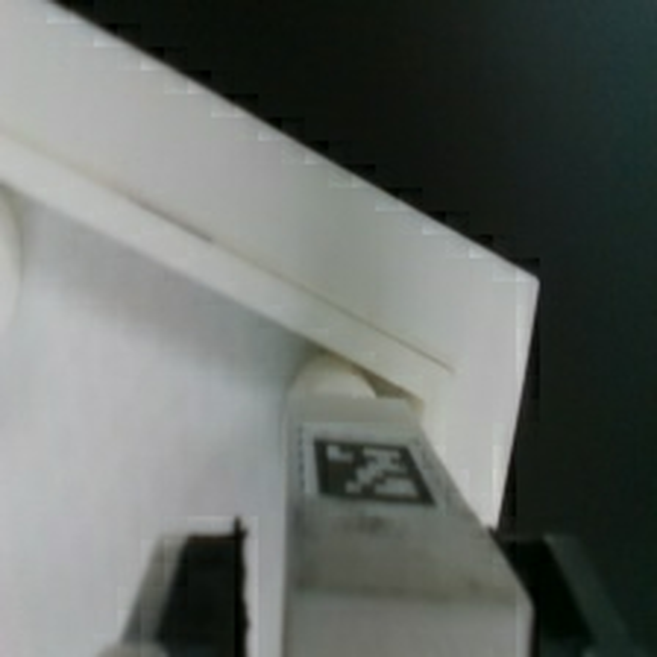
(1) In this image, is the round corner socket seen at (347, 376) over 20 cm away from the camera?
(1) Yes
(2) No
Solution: 2
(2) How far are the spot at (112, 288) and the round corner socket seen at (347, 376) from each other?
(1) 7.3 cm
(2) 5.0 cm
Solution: 1
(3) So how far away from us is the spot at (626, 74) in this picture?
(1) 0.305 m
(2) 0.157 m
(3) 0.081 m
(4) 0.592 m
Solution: 2
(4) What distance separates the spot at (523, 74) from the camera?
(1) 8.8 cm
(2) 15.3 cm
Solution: 2
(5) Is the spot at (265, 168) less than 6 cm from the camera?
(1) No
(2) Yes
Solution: 1
